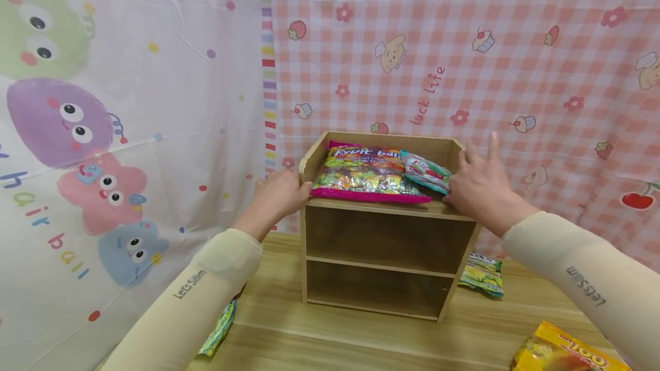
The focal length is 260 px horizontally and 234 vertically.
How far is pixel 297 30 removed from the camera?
551mm

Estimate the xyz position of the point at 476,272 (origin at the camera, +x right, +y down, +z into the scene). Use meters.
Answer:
(0.383, 0.259, 0.685)

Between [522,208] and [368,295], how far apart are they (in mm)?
432

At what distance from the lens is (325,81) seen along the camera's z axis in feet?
2.003

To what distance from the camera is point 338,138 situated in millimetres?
662

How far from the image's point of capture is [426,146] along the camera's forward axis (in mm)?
642

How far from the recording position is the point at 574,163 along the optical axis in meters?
0.597

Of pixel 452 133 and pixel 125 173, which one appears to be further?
pixel 452 133

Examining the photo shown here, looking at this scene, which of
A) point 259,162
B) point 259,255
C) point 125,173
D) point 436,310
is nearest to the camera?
point 259,255

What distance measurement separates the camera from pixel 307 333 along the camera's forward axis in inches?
21.55

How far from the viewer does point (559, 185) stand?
63.4cm

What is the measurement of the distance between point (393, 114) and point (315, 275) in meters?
0.493

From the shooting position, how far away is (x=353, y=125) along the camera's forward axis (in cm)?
65.4

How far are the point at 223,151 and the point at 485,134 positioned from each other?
675mm

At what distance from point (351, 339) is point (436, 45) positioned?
703 mm

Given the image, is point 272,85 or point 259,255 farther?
point 272,85

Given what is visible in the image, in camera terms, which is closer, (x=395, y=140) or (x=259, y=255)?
(x=259, y=255)

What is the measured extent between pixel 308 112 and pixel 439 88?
1.013ft

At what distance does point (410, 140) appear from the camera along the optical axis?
63.6 centimetres

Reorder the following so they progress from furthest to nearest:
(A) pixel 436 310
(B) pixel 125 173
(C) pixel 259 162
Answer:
(C) pixel 259 162
(A) pixel 436 310
(B) pixel 125 173

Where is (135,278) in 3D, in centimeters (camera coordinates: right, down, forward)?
(-43.0, 22.6, 56.3)

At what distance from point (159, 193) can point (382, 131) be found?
56.6cm

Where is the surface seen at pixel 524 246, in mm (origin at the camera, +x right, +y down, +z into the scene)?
(213, 76, 287)
